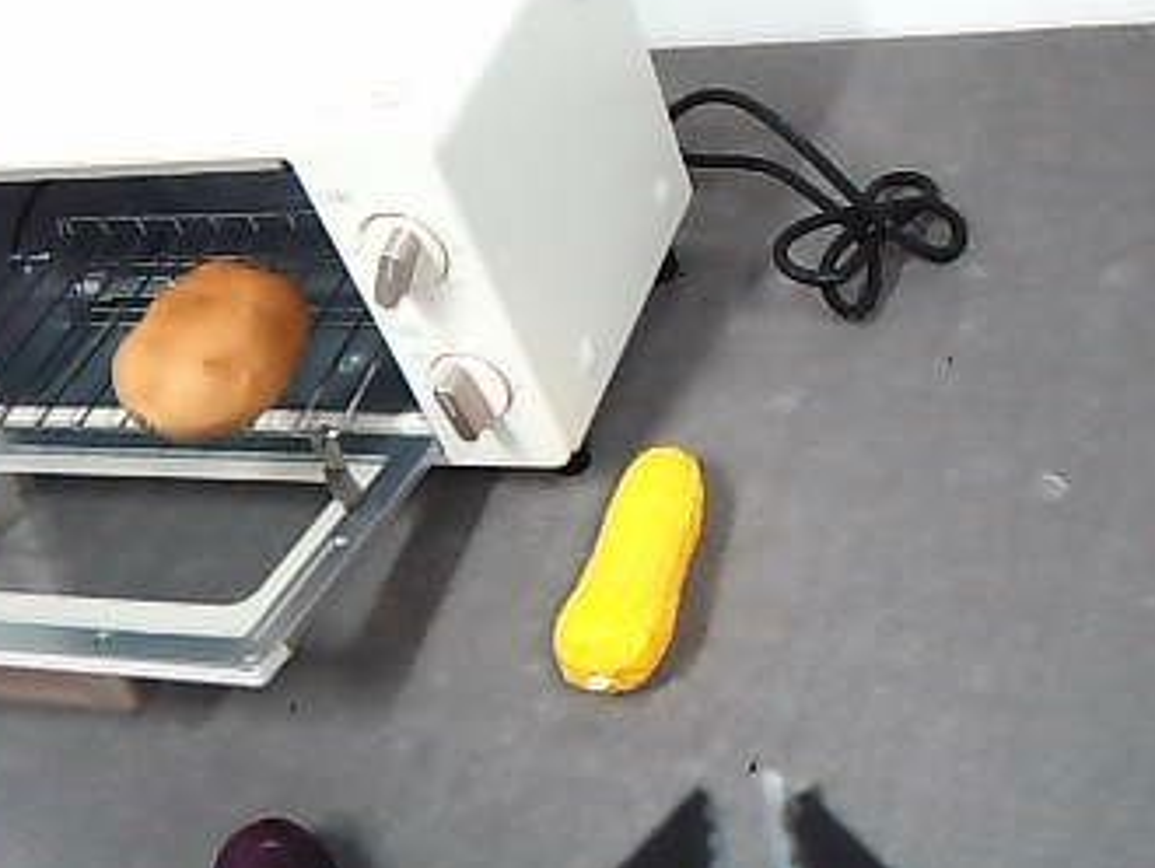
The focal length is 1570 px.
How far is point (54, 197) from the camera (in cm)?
77.6
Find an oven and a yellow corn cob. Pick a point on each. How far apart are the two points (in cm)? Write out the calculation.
Oven: pixel (397, 106), depth ≈ 60.8 cm
Yellow corn cob: pixel (614, 628), depth ≈ 63.0 cm
Gap in the image plane ≈ 21.8 cm
Depth gap = 63.0 - 60.8 = 2.2 cm
Total distance = sqrt(gap in the image plane^2 + depth gap^2) = sqrt(21.8^2 + 2.2^2) = 21.9 cm
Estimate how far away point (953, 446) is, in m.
0.708
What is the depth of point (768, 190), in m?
0.873
